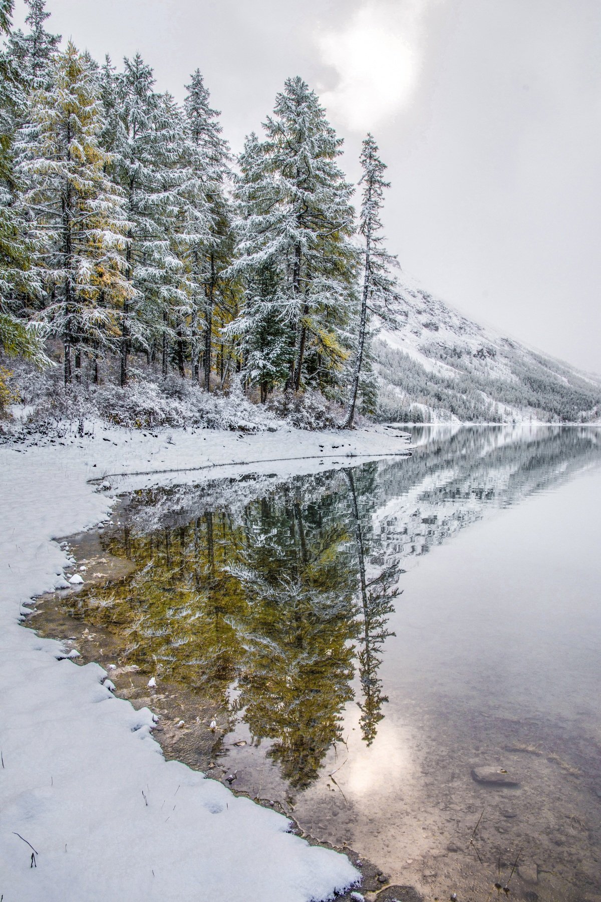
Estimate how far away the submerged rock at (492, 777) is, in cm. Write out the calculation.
Endpoints: (472, 776), (517, 780)
Actual size ≈ 35.1 cm
Size in pixels = sqrt((517 - 472)^2 + (780 - 776)^2) = 45 px
Focal length ≈ 440 px
Distance from the camera = focal length * actual size / size in pixels = 440 * 35.1 / 45 = 343.2 cm
